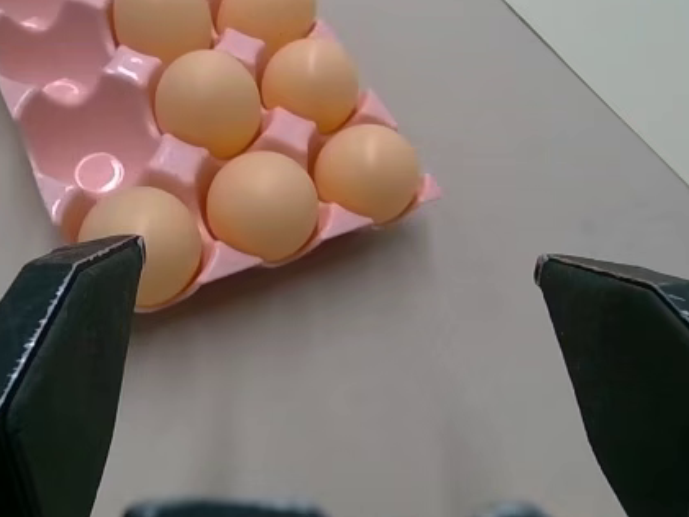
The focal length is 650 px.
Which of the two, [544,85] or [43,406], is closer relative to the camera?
[43,406]

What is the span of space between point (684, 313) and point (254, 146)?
7.38 inches

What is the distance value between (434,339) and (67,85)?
178 mm

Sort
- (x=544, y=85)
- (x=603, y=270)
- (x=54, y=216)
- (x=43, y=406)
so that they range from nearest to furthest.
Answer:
(x=43, y=406) → (x=603, y=270) → (x=54, y=216) → (x=544, y=85)

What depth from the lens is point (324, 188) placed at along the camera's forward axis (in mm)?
237

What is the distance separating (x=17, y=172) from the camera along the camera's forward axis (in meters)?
0.24

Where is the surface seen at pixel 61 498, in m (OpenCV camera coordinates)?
(-0.029, 0.025, 0.066)

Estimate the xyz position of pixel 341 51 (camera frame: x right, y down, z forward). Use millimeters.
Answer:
(-1, -85, 261)

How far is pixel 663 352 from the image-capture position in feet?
0.25

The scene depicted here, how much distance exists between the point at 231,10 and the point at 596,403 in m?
0.23

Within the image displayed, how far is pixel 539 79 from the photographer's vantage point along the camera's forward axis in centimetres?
35.0

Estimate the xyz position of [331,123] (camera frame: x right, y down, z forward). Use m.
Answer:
(-0.005, -0.054, 0.256)

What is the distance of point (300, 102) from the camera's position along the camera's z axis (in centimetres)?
24.8

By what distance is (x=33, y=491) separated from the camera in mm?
60

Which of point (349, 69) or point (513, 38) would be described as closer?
point (349, 69)

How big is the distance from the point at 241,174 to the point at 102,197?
48mm

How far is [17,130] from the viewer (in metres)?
0.25

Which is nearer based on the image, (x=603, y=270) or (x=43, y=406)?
(x=43, y=406)

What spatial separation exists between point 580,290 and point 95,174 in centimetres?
19.1

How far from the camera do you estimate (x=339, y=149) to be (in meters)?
0.24

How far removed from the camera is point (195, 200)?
219 mm

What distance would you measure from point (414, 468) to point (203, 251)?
96mm

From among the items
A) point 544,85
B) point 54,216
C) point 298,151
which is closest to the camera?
point 54,216
